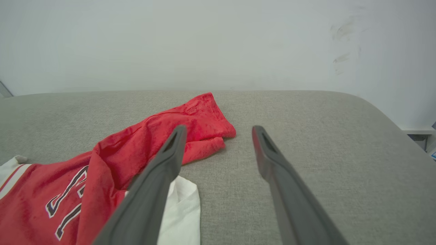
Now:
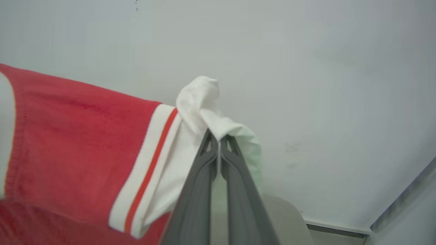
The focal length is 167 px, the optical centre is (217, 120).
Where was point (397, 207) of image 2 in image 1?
out of view
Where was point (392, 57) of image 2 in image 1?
out of view
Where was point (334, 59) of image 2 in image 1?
out of view
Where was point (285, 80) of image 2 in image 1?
out of view
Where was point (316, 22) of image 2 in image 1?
out of view
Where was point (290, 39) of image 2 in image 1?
out of view
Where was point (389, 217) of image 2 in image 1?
out of view
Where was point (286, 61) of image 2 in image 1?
out of view
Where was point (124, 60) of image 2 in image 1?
out of view
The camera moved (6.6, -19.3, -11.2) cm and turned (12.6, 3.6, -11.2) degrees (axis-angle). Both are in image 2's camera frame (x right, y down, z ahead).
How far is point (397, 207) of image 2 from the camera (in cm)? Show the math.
In image 1: out of view, so can't triangulate
Depth by eye ≈ 70.3 cm
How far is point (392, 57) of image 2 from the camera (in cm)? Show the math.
In image 1: out of view, so can't triangulate
Depth by eye ≈ 48.1 cm
